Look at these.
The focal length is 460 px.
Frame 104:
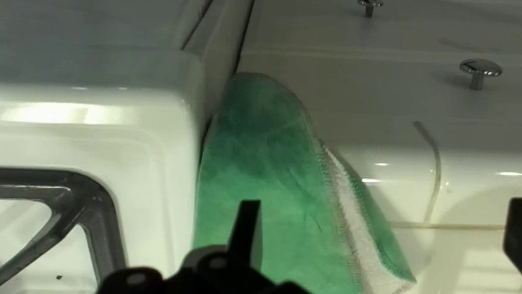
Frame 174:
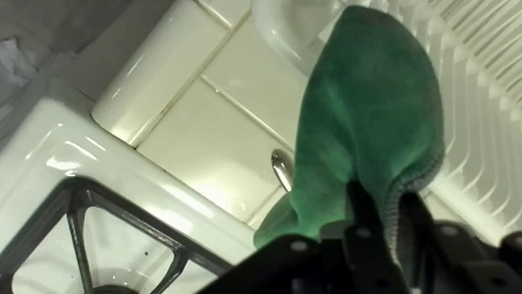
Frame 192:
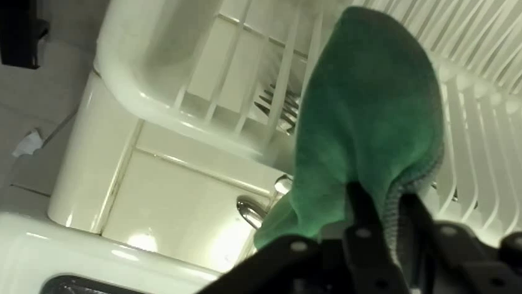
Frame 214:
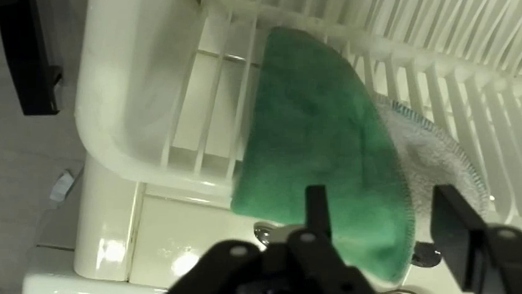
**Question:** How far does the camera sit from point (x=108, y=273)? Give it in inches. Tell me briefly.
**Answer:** I'd say 14.4 inches.

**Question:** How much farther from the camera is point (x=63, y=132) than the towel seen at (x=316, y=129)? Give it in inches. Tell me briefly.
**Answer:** Looks like 40.8 inches.

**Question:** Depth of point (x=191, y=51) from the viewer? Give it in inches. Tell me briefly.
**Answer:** It's about 10.7 inches away.

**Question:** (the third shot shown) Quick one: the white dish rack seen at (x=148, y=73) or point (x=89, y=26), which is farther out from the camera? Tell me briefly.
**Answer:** That would be point (x=89, y=26).

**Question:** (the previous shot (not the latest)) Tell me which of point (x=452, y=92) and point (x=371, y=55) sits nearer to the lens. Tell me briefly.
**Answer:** Looks like point (x=371, y=55).

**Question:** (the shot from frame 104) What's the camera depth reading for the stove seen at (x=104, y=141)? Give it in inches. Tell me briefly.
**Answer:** Roughly 8.9 inches.

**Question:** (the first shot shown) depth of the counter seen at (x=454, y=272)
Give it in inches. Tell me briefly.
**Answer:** Looks like 9.9 inches.

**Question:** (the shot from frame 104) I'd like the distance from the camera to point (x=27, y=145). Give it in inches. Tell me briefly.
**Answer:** Somewhere near 9.1 inches.

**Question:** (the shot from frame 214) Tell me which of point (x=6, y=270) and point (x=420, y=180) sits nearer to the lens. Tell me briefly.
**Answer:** Pretty sure it's point (x=420, y=180).

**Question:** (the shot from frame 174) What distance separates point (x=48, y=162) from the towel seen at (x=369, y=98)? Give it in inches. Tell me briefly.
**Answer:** Close to 12.1 inches.

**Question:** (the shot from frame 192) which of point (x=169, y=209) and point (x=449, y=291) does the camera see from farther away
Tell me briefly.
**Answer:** That's point (x=169, y=209).

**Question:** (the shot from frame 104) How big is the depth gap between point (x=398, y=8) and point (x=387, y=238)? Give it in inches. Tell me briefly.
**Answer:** 14.1 inches farther.

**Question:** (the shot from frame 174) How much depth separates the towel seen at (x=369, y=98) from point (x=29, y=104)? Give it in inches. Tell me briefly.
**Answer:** Just about 8.9 inches.

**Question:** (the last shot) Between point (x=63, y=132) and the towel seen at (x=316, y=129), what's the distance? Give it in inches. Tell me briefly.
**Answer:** Around 46.1 inches.

